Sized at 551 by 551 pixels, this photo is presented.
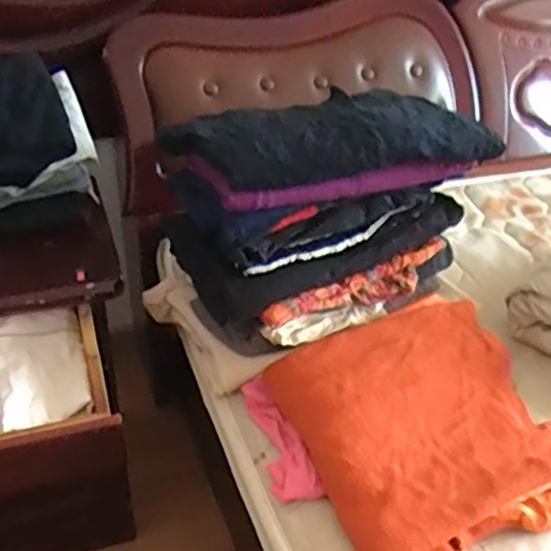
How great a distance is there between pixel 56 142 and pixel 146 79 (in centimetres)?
25.7

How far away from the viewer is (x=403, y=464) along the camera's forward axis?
695 mm

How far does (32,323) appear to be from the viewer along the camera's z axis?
884 mm

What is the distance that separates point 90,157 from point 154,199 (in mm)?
231

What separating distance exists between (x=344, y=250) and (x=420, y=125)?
0.18 m

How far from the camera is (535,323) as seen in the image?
0.94 metres

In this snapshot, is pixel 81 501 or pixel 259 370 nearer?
pixel 259 370

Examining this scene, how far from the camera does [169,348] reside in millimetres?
1519

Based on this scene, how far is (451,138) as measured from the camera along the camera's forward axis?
780mm

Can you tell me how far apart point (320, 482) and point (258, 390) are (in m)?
0.15

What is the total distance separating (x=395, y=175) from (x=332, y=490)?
37.3 centimetres

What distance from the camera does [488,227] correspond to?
1.30 m

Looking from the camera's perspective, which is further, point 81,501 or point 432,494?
point 81,501

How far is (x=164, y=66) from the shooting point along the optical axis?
1198 millimetres

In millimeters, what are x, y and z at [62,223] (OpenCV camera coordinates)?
(-343, -83, 1079)

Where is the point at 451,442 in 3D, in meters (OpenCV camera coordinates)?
(0.192, 0.183, 0.729)

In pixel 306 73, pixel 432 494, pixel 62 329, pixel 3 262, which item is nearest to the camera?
pixel 432 494

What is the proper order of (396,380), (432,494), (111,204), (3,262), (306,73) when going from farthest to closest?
(111,204) > (306,73) > (3,262) > (396,380) > (432,494)

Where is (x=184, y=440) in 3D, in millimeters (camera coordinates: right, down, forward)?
(-200, 365, 1471)

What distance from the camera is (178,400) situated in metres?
1.48

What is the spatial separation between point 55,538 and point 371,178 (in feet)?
2.63

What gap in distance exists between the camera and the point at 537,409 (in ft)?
2.88

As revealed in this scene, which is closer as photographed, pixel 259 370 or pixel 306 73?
pixel 259 370
